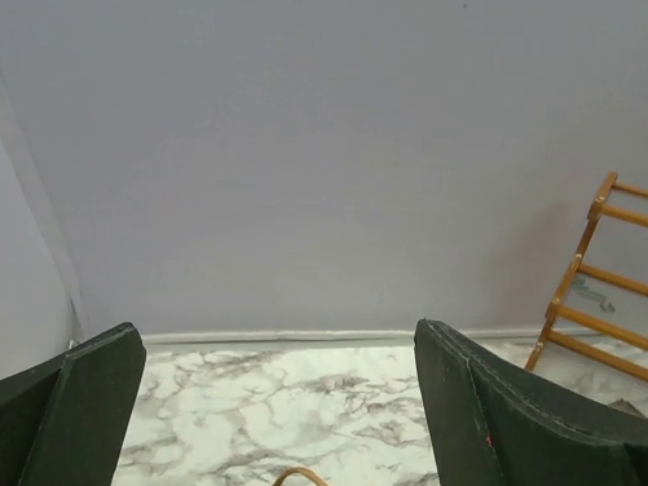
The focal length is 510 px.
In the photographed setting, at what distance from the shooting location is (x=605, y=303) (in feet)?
2.29

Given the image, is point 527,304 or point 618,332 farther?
point 527,304

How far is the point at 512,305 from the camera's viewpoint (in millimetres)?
858

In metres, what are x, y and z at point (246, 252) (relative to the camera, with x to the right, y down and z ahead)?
(-0.115, 0.015, 0.749)

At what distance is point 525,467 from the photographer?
0.08 metres

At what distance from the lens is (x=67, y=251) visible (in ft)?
2.36

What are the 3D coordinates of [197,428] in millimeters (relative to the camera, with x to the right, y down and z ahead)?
(-169, 248, 657)

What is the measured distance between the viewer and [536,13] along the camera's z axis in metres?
0.61

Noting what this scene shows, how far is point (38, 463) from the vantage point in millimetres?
85

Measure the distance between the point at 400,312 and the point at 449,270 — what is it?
106 millimetres

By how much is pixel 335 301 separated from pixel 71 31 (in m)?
0.51

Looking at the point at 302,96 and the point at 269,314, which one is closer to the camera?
the point at 302,96

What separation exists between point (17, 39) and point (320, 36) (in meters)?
0.34

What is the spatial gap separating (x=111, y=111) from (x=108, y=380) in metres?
0.58

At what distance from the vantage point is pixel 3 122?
1.974 ft

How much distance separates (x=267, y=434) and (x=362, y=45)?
50.3 cm

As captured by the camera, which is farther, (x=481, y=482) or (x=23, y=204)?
(x=23, y=204)

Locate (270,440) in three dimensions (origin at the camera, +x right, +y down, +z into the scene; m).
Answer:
(-0.070, 0.259, 0.649)

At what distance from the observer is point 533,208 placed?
75.8 centimetres

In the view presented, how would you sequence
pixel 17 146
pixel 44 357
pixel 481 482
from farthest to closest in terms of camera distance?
pixel 44 357
pixel 17 146
pixel 481 482

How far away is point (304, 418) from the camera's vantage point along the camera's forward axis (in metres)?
0.68

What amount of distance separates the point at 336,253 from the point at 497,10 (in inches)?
14.72

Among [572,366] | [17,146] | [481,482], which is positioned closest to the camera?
[481,482]
